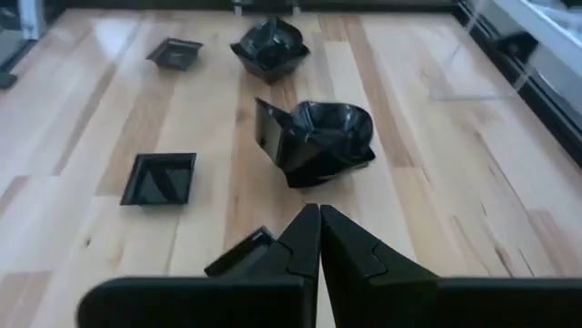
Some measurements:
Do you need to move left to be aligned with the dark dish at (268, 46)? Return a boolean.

True

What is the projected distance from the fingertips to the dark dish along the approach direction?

The dark dish lies ahead of the gripper tips, along the gripper axis, by 348 mm.

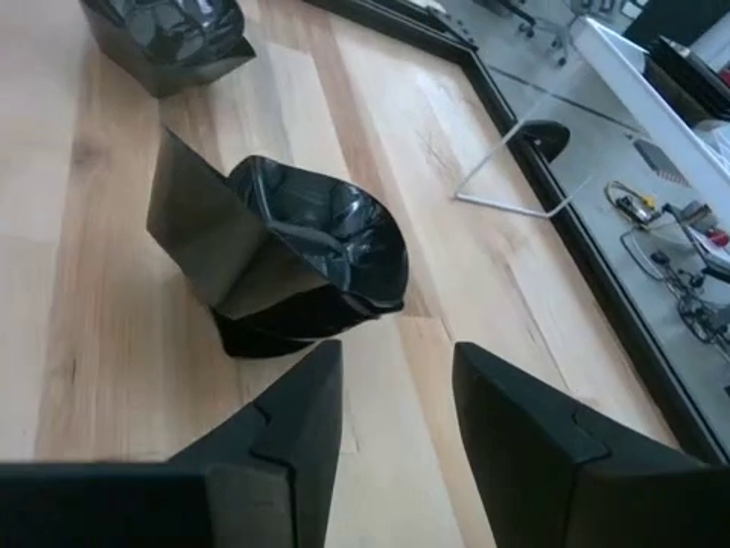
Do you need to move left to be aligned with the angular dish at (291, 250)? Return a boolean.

True

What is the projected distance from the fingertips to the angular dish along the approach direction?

The angular dish lies ahead of the gripper tips, along the gripper axis, by 56 mm.

